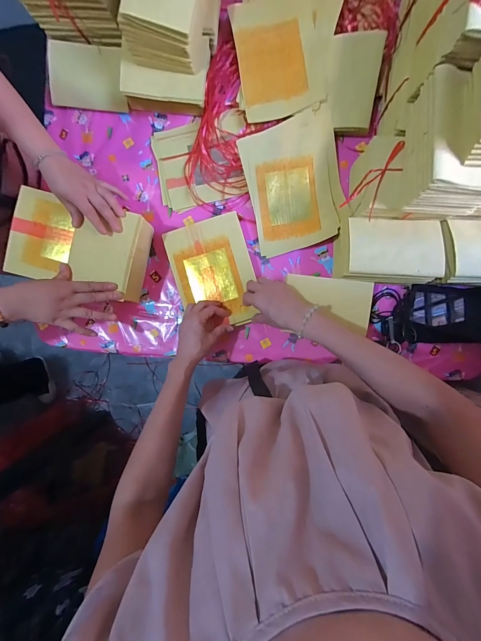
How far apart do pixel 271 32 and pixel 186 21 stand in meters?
0.20

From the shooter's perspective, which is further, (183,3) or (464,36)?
(183,3)

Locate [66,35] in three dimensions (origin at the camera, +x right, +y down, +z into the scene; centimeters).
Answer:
(-34.5, -56.3, 57.0)

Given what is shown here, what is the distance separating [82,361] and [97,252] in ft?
3.52

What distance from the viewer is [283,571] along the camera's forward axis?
18.5 cm

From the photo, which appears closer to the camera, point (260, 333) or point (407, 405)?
point (407, 405)

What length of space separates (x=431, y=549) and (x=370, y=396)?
0.27m

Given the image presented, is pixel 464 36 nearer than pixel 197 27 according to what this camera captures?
Yes

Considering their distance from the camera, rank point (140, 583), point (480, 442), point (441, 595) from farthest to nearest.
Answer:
point (480, 442) → point (140, 583) → point (441, 595)

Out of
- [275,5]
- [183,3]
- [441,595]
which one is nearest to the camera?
[441,595]

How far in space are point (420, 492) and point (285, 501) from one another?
9.9 cm

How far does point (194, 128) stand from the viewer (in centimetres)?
61.4

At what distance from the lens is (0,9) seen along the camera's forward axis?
0.79 meters

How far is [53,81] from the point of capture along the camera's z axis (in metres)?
0.59

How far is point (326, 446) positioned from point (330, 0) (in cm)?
78.8

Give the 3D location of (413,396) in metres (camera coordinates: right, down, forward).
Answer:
(0.215, 0.094, 0.359)

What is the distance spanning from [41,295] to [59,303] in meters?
0.03

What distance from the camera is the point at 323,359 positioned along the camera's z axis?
59.9 centimetres

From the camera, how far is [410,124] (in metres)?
0.46

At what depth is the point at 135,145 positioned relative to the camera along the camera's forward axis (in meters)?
0.62

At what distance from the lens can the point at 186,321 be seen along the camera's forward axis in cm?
54.0

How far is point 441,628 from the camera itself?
0.15m

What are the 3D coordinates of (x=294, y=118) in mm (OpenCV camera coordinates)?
(105, -397, 565)
